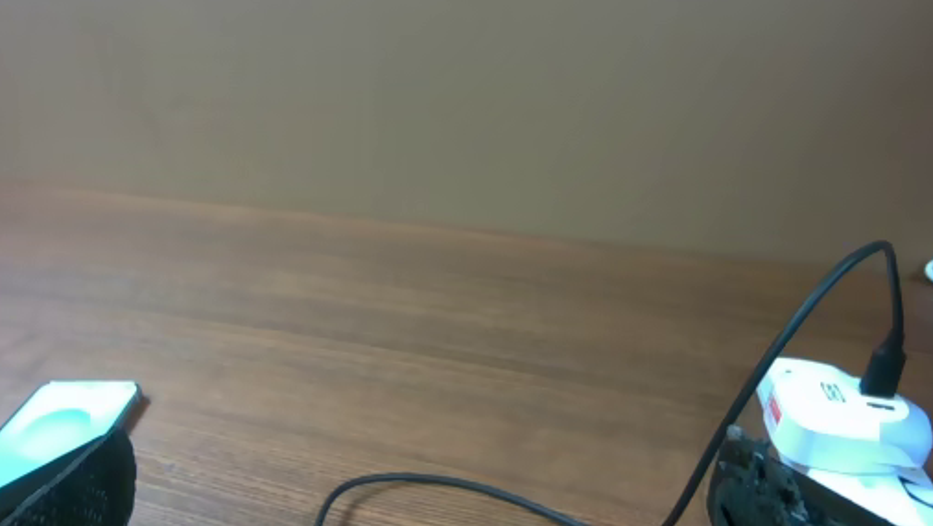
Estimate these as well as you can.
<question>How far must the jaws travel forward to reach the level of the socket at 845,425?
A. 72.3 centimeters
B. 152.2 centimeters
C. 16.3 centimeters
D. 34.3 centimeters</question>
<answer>C</answer>
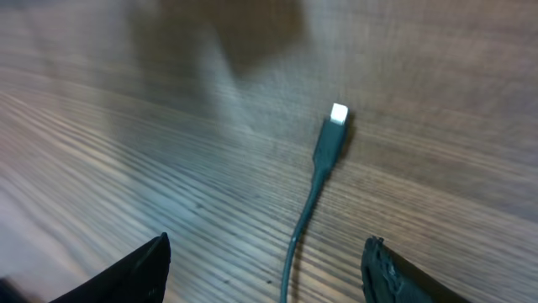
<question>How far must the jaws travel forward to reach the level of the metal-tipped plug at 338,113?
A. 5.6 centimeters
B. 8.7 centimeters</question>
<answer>A</answer>
